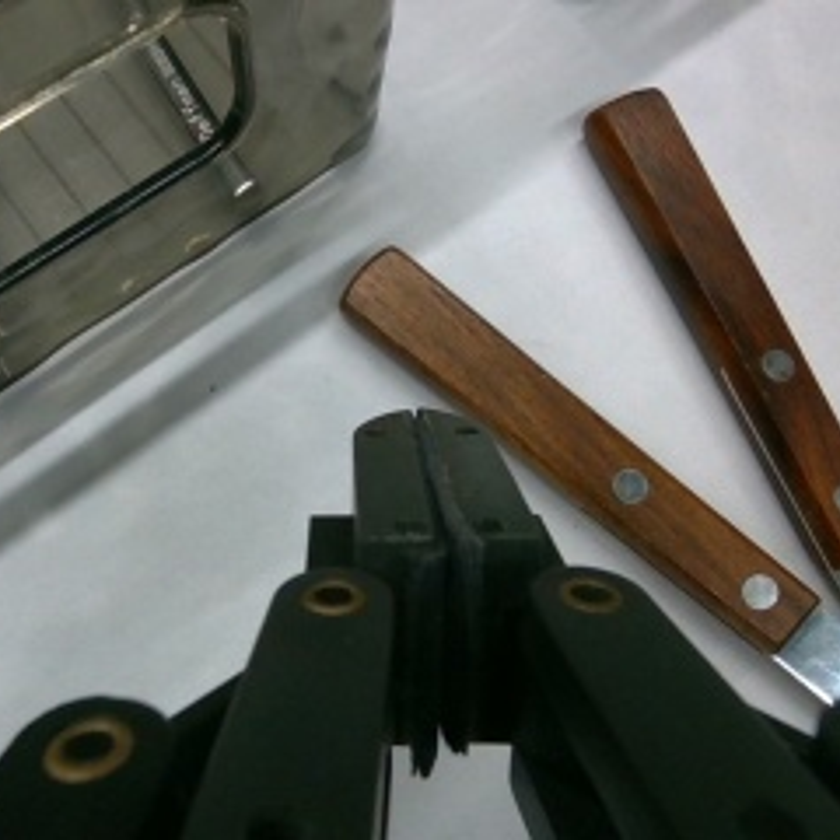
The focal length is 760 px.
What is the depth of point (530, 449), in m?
0.13
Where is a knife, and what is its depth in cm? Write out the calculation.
Location: (638, 145)
Edge pixels: (750, 428), (820, 390)
Span in pixels = √((820 - 750)² + (428 - 390)²) = 80 px
Physical span ≈ 1.4 cm
Depth = focal length × physical span / span in pixels = 760 × 1.4 / 80 = 13.3 cm
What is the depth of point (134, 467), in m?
0.14
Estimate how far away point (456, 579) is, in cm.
6.2
